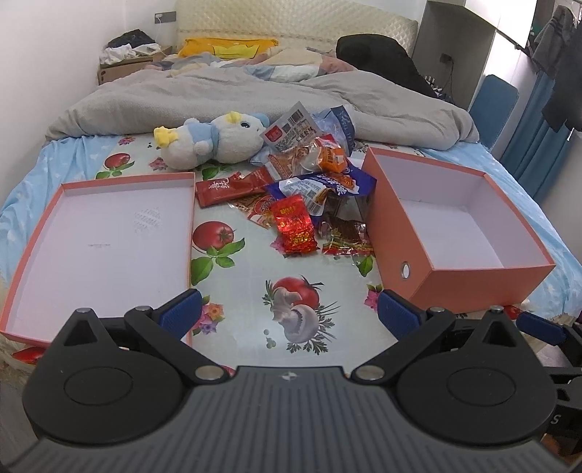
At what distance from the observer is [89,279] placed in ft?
1.065

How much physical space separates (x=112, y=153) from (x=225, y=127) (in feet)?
1.040

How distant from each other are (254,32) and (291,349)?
1984mm

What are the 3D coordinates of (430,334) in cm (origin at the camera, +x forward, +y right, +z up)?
(7.5, 4.6, -3.4)

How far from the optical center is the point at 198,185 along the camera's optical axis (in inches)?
19.32

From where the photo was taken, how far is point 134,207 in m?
0.447

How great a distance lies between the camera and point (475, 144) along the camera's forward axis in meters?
1.005

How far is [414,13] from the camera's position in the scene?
4.958 feet

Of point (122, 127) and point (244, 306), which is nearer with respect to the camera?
point (244, 306)

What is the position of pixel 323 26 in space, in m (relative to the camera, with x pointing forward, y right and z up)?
(1.566, 0.244, 1.457)

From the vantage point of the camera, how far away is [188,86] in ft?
2.274

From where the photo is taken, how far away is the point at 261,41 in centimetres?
153.6

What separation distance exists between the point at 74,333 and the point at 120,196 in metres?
0.482

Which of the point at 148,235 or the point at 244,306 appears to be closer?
the point at 244,306

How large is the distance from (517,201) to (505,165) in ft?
6.175

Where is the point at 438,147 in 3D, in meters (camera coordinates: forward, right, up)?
(0.821, 0.519, 0.281)

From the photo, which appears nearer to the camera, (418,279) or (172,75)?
(418,279)

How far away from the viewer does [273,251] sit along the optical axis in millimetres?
427

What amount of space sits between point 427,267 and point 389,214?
0.437 feet

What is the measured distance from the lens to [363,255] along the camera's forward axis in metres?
0.445

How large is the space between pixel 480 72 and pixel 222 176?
2.117 metres

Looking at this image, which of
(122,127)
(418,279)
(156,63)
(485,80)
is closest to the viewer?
(418,279)

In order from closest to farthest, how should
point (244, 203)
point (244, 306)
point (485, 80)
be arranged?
point (244, 306)
point (244, 203)
point (485, 80)
